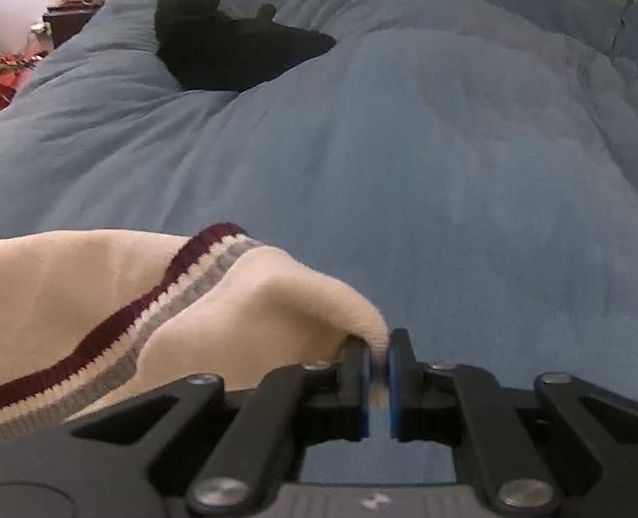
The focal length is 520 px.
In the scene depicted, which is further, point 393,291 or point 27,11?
point 27,11

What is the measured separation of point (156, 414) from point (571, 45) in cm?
101.7

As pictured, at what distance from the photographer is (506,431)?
0.225 ft

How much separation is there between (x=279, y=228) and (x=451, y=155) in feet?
0.530

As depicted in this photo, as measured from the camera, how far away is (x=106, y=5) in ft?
3.405

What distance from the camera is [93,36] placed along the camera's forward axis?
0.904 meters

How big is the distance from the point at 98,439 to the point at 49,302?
113 millimetres

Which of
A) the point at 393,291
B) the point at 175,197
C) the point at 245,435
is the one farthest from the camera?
the point at 175,197

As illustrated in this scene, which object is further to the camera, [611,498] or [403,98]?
[403,98]

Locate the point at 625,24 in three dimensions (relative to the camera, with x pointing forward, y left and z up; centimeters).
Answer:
(91.5, -66.5, 51.3)

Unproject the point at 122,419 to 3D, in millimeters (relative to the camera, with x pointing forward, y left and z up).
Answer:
(77, 32, -26)

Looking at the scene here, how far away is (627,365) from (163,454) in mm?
276

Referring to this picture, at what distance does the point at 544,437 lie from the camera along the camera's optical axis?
0.077 m

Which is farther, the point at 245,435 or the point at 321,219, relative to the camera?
the point at 321,219

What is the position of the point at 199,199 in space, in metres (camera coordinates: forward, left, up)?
(0.471, 0.111, 0.054)

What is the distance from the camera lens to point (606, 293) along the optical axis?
0.298 metres

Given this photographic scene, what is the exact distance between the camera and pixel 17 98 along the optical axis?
736 mm

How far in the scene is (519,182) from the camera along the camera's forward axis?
39.8 cm

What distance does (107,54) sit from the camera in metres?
0.817

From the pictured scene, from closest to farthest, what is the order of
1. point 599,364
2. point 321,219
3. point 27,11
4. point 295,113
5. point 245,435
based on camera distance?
point 245,435
point 599,364
point 321,219
point 295,113
point 27,11

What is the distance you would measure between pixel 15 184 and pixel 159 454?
1.833ft

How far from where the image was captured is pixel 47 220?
474 millimetres

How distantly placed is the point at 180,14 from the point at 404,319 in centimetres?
71.4
